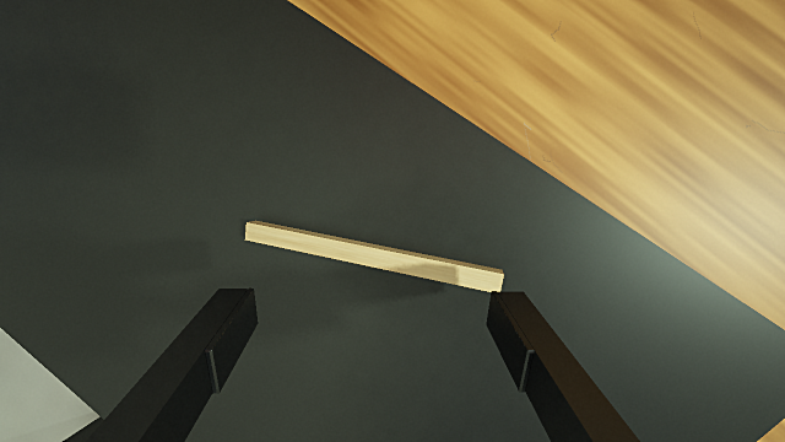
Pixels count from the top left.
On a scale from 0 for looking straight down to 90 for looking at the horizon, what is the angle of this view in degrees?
14 deg
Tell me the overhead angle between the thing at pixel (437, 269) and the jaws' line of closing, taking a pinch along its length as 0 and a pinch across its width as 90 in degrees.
7 deg
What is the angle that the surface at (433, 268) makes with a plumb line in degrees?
89 deg
